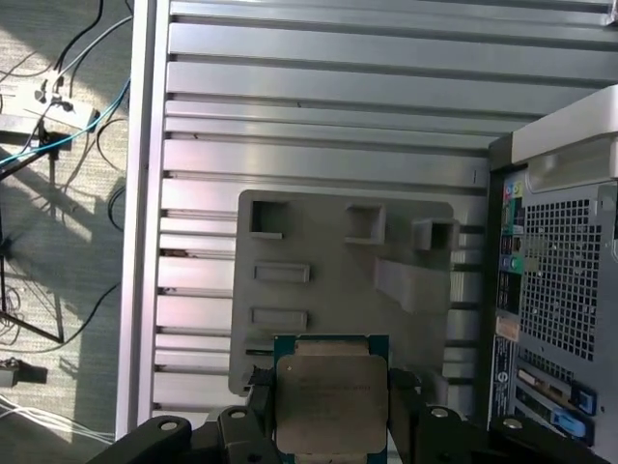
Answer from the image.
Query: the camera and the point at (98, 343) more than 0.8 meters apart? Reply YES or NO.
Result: YES
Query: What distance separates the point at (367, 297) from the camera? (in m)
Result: Roughly 0.387 meters
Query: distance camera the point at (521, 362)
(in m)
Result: Roughly 0.342 meters
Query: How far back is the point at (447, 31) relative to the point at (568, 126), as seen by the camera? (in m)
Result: Roughly 0.126 meters
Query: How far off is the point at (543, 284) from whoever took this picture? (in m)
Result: Roughly 0.311 meters
